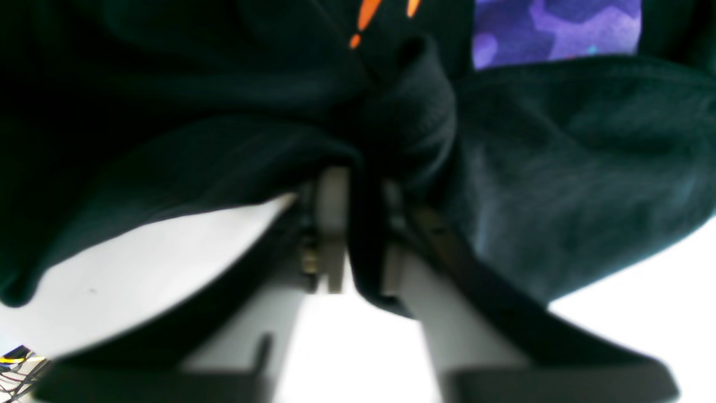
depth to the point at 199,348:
0.05 metres.
